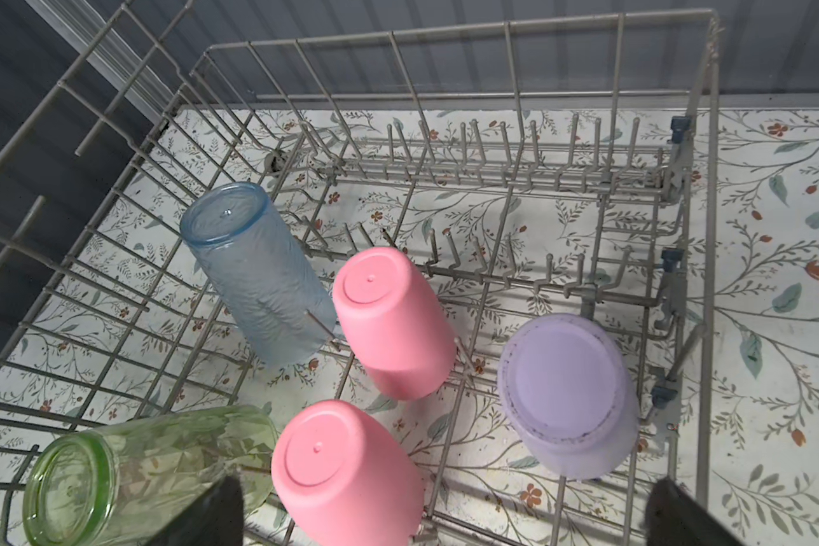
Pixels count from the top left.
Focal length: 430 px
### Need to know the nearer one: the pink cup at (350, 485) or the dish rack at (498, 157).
pink cup

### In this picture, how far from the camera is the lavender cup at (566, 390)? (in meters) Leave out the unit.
0.197

